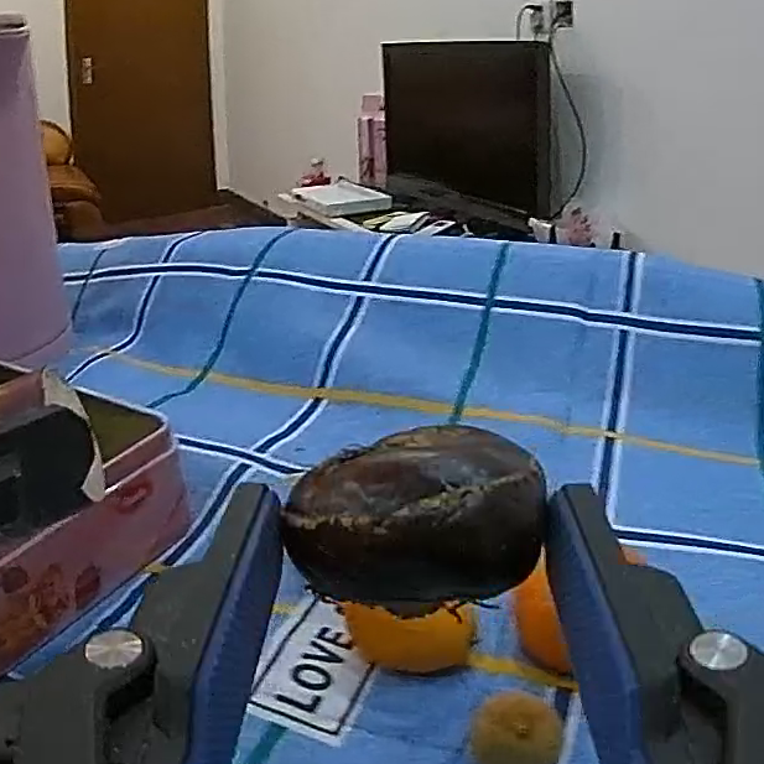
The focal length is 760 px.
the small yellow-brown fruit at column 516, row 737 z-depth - 17.3 cm
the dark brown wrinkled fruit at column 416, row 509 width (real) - 2.8 cm
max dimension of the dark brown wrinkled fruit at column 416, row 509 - 4.1 cm
